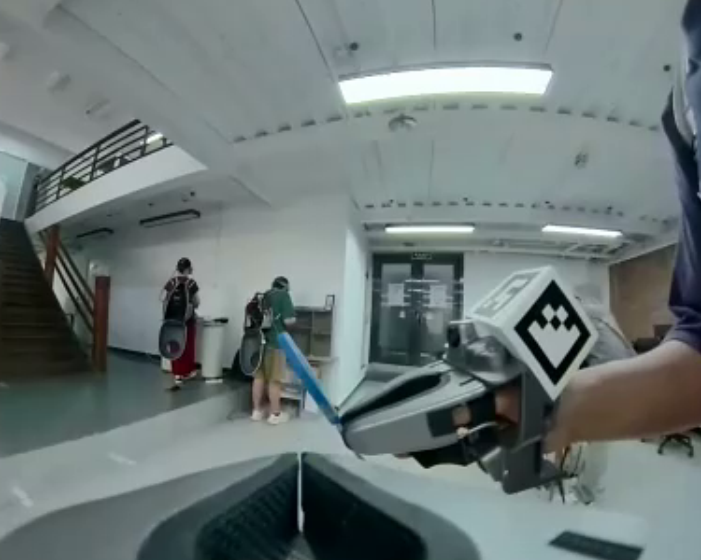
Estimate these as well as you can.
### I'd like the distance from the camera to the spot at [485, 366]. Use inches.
7.7 inches

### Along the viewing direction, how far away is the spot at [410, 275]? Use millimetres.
5826 millimetres

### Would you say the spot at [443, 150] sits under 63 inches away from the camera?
no

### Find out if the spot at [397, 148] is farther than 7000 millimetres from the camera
no

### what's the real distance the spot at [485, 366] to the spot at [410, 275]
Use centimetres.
574.4 centimetres

